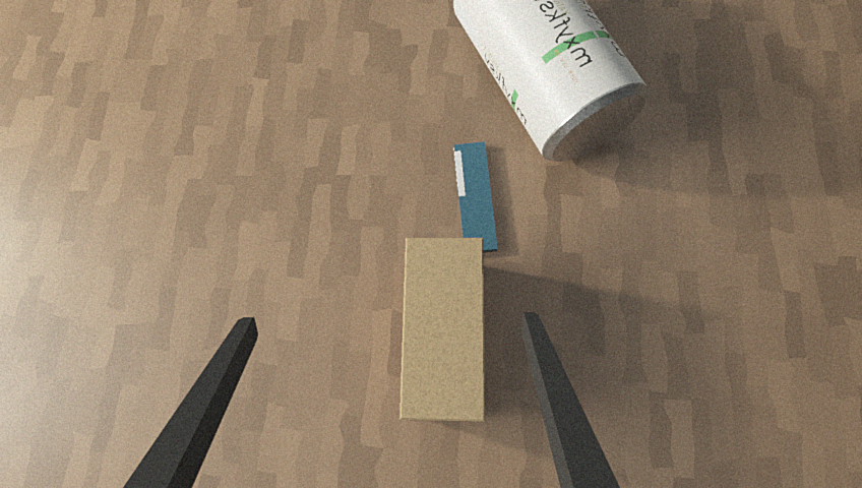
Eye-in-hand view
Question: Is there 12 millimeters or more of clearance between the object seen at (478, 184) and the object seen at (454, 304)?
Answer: No

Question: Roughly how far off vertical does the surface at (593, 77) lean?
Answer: About 85°

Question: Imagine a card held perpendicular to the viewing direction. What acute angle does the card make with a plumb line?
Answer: About 73°

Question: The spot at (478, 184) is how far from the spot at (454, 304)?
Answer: About 98 millimeters

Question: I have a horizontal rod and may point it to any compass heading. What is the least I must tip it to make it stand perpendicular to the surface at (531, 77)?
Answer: About 39°

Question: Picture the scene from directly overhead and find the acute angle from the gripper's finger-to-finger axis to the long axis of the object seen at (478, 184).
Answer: About 87°

